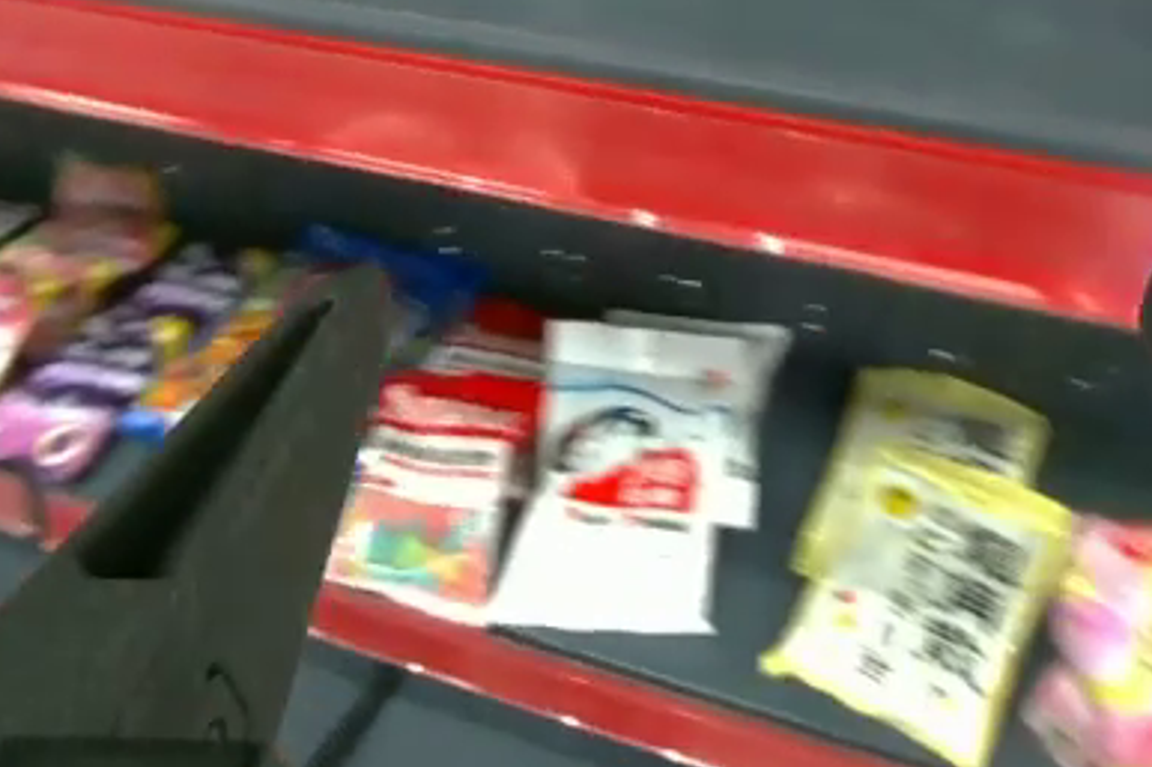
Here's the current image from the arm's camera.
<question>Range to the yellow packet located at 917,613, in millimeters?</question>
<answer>595 millimeters</answer>
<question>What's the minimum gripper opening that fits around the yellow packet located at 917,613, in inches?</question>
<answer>4.9 inches</answer>
